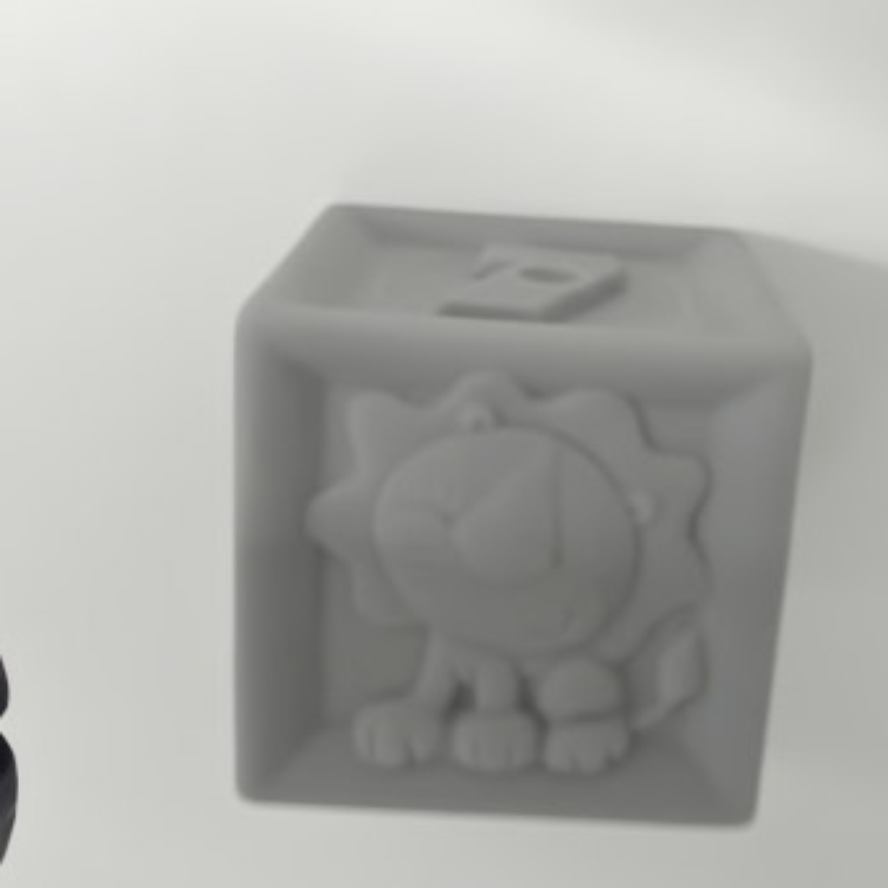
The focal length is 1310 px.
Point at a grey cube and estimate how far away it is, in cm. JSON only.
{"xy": [523, 429], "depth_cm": 12.8}
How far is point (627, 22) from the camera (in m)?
0.17
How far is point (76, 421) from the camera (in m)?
0.18
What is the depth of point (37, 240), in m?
0.17
